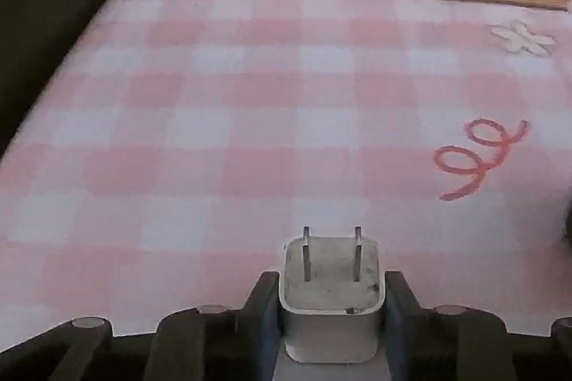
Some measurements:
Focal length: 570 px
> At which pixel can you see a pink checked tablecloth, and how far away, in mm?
(273, 101), 247mm
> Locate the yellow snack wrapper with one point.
not in the image
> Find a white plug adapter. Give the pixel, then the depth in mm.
(330, 312), 120mm
